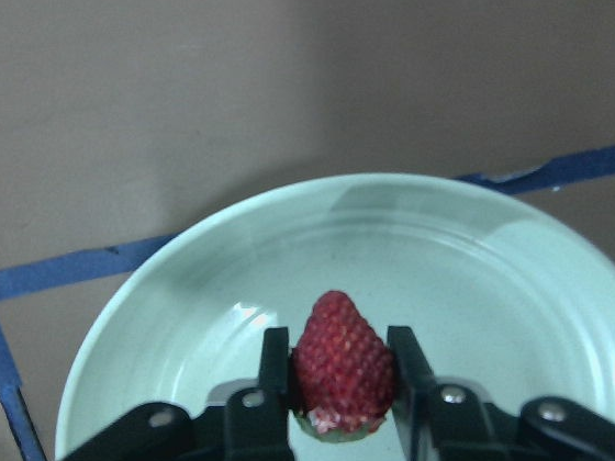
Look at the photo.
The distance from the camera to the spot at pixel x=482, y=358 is 175 mm.
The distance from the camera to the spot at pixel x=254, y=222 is 150 mm.
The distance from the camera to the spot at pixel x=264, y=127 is 160 mm.
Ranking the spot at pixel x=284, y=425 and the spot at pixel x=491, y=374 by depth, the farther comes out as the spot at pixel x=491, y=374.
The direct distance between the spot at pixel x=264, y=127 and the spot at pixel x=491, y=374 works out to 113 mm.
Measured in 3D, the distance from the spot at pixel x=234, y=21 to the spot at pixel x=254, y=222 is 60 mm.
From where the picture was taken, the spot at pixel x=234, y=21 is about 153 mm away.
